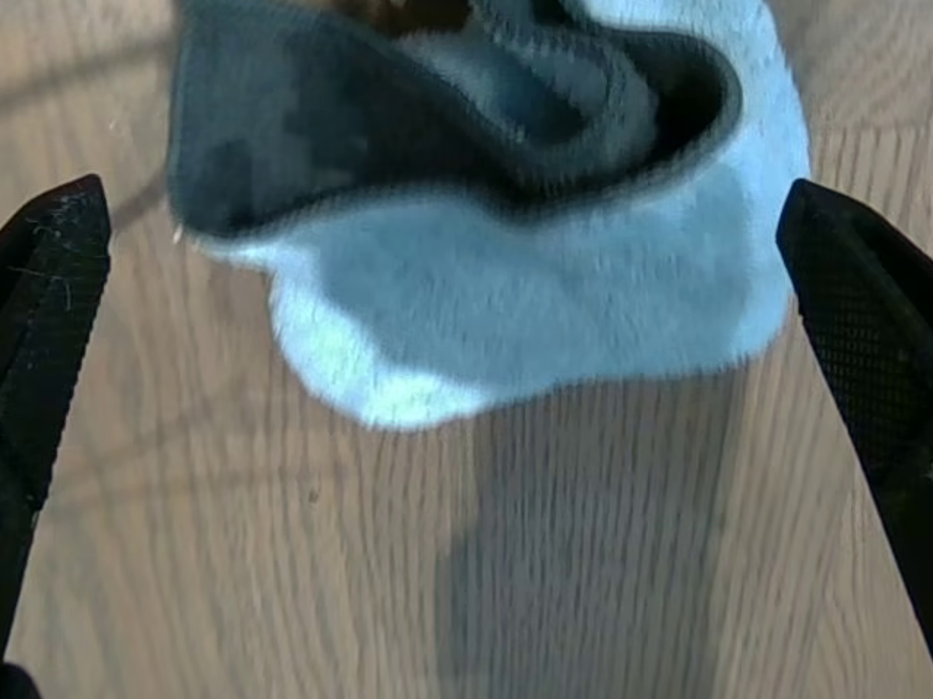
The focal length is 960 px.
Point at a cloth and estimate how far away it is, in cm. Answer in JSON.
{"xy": [493, 187], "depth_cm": 18.2}
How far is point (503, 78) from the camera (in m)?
0.190
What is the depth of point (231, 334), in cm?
27.6
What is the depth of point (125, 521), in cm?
31.1
